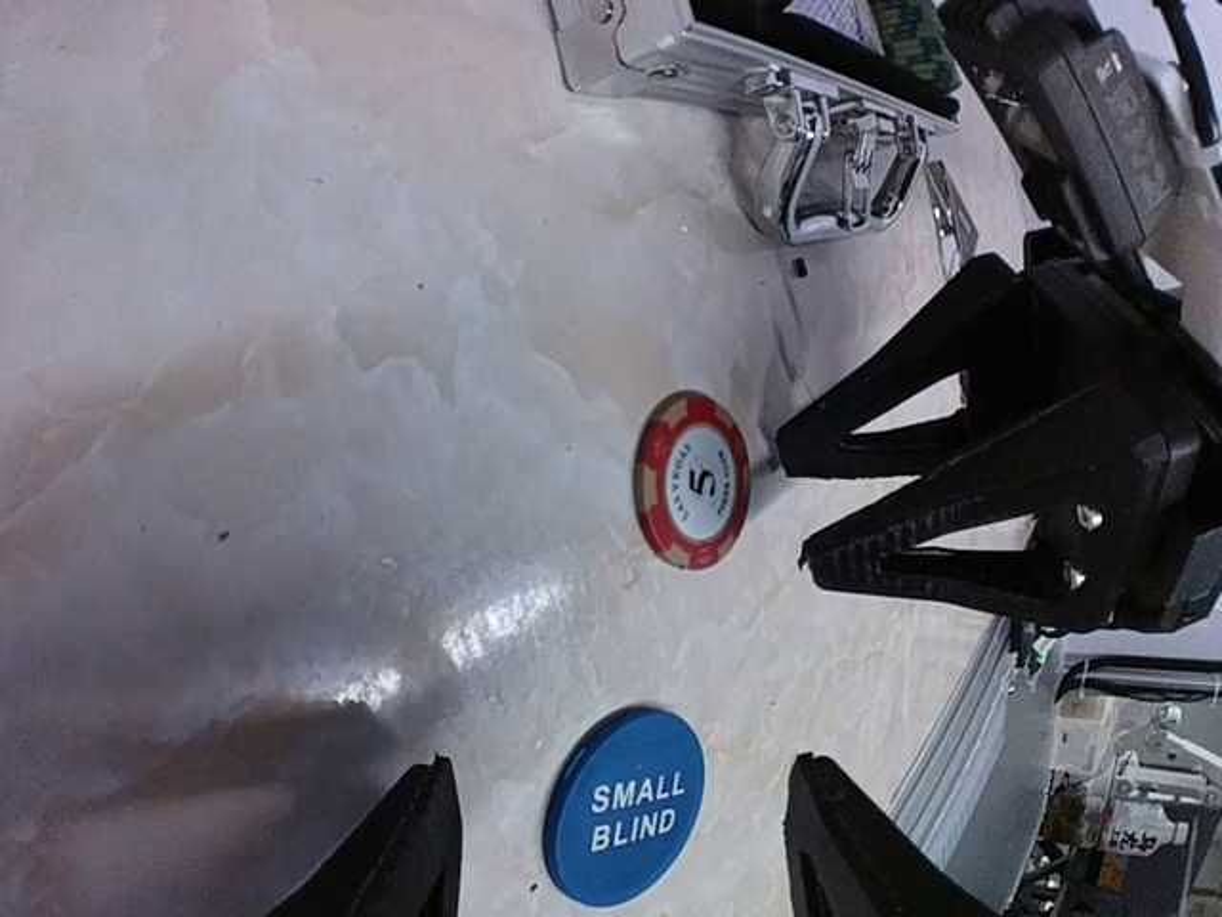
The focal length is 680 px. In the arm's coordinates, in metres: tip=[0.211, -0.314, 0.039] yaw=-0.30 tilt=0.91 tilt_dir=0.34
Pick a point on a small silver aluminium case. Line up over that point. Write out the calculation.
Small silver aluminium case: at (625, 46)
Going straight down, the gripper lands at: (499, 742)
Error right in the picture: about 0.015 m
Error up in the picture: about 0.132 m
Picture right, in the arm's axes = (cos(yaw), sin(yaw)) = (cos(-0.30), sin(-0.30)) = (0.955, -0.296)
Picture up, in the arm's axes = (-sin(yaw), cos(yaw)) = (0.296, 0.955)
Move = error right * picture right + error up * picture up = 0.015 * (0.955, -0.296) + 0.132 * (0.296, 0.955) = (0.053, 0.122) m
Goal = tip + move = (0.211, -0.314) + (0.053, 0.122) = (0.264, -0.192) m
Distance to move = sqrt(0.053^2 + 0.122^2) = 0.133 m
Lined up before the move (within 0.02 m)? 0.133 >= 0.02, so no
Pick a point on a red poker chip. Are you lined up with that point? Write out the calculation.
Red poker chip: at (690, 476)
Going straight down, the gripper lands at: (499, 742)
Error right in the picture: about 0.052 m
Error up in the picture: about 0.049 m
Picture right, in the arm's axes = (cos(yaw), sin(yaw)) = (cos(-0.30), sin(-0.30)) = (0.955, -0.296)
Picture up, in the arm's axes = (-sin(yaw), cos(yaw)) = (0.296, 0.955)
Move = error right * picture right + error up * picture up = 0.052 * (0.955, -0.296) + 0.049 * (0.296, 0.955) = (0.064, 0.031) m
Goal = tip + move = (0.211, -0.314) + (0.064, 0.031) = (0.275, -0.283) m
Distance to move = sqrt(0.064^2 + 0.031^2) = 0.071 m
Lined up (within 0.02 m)? 0.071 >= 0.02, so no
